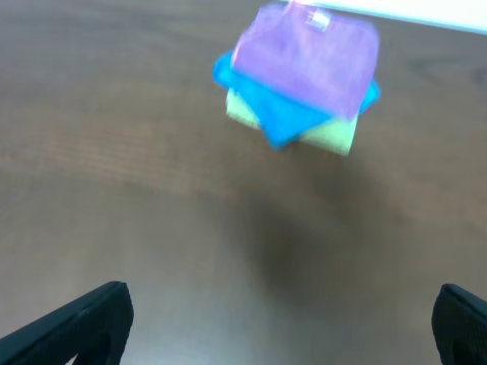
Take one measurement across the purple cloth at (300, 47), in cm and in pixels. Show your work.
True span ~ 14.5 cm
Edges: (249, 27), (372, 77)
Span in the image = sqrt((372 - 249)**2 + (77 - 27)**2) = 133 px
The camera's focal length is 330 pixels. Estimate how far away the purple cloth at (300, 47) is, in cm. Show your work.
Distance from the camera = focal length * true span / span in the image = 330 * 14.5 / 133 = 36.0 cm
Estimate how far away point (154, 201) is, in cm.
35.4
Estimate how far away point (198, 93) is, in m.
0.421
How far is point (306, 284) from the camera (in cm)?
33.0
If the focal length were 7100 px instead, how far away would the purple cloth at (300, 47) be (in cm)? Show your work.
Distance from the camera = focal length * true span / span in the image = 7100 * 14.5 / 133 = 774.1 cm
